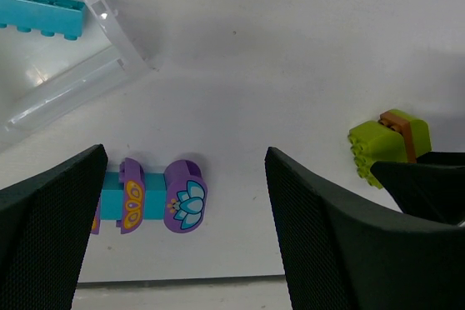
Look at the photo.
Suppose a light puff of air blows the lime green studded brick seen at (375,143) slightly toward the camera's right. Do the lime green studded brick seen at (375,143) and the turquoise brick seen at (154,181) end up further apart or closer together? further apart
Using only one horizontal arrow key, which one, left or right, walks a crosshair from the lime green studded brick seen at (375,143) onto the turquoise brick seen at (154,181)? left
